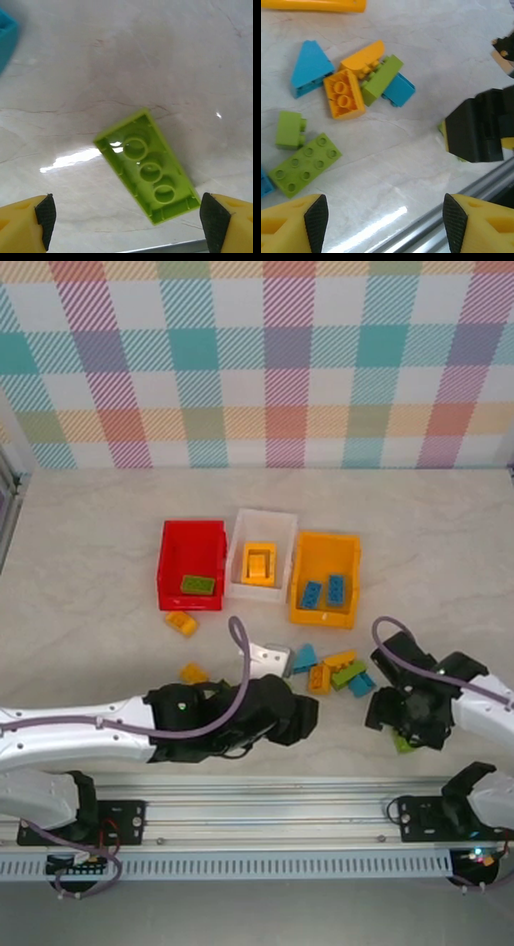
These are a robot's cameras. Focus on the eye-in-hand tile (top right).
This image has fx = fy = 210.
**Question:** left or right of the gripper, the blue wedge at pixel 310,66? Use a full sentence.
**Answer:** Horizontally, the blue wedge at pixel 310,66 is offset from the gripper to the left.

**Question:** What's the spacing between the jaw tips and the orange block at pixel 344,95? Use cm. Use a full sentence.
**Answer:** From the end effector fingertips to the orange block at pixel 344,95 it is 15.6 cm.

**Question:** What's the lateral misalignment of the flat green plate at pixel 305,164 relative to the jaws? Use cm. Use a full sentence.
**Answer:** In the left-right direction, the flat green plate at pixel 305,164 is displaced from the claw by 7.5 cm to the left.

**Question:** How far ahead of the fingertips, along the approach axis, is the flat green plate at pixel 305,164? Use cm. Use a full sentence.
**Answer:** The forward offset of the flat green plate at pixel 305,164 from the gripper's fingertips along the gripper's axis is 9.3 cm.

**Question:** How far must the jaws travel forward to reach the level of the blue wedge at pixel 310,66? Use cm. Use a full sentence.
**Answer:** Along the gripper's pointing direction, the blue wedge at pixel 310,66 lies ahead of the fingertips by 14.8 cm.

